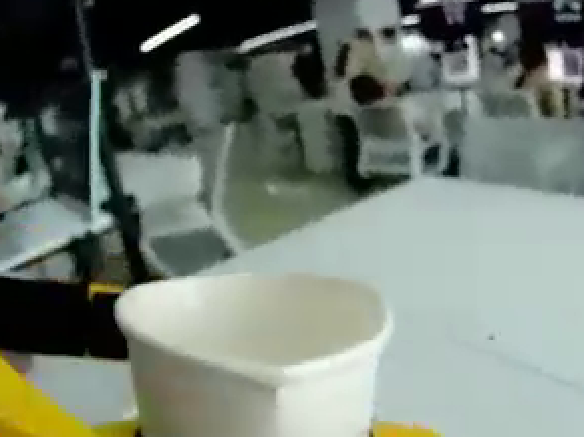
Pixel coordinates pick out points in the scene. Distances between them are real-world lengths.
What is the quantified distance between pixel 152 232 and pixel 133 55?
130.69 inches

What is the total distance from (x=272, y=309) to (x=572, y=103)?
320.6cm

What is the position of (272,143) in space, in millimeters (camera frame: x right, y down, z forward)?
(-209, -852, 4825)

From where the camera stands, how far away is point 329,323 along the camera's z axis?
9.7 cm

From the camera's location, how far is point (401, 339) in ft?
1.598

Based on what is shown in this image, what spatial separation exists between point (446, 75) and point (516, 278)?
132.41 inches

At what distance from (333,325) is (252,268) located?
66.0cm

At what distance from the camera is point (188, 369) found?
64 millimetres

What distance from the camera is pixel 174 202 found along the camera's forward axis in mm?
2057

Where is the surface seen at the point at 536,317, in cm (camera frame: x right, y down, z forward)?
(31.4, 12.0, 46.8)

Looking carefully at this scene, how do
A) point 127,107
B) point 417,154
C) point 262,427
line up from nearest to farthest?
point 262,427 < point 417,154 < point 127,107

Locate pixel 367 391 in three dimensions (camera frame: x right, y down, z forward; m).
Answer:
(0.015, 0.033, 0.077)

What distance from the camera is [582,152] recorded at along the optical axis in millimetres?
873

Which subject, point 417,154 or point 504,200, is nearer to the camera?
point 504,200

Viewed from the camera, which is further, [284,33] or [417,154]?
[284,33]

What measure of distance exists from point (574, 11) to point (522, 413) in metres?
3.285

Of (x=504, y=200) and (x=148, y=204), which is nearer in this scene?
(x=504, y=200)

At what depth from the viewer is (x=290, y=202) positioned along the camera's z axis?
3922 mm

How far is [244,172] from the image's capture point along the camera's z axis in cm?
469.5

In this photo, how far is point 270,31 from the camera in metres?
4.360

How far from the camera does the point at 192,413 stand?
0.213ft

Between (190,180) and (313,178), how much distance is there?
2587 mm

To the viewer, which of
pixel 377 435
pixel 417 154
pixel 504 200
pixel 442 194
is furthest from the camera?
pixel 417 154
